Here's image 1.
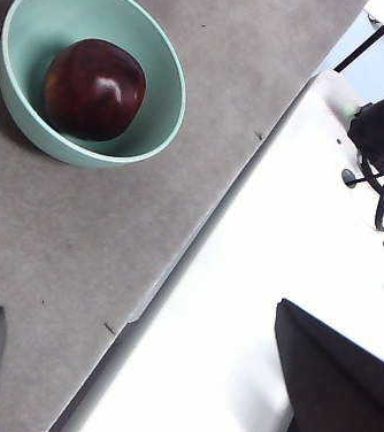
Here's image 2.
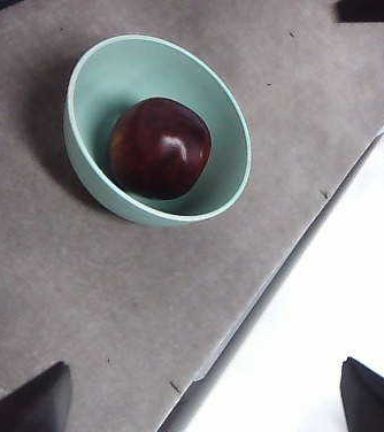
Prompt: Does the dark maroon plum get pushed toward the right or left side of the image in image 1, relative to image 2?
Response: Left.

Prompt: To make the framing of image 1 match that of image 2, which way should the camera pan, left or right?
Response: Left.

